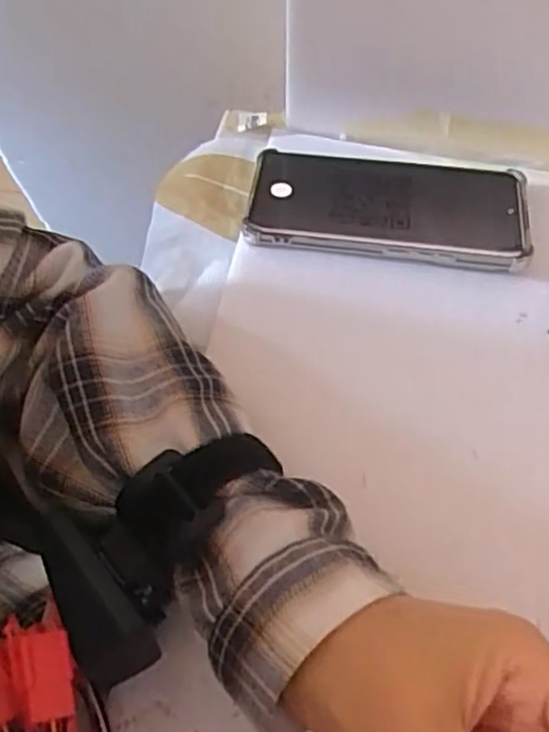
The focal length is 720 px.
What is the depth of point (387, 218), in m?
0.423
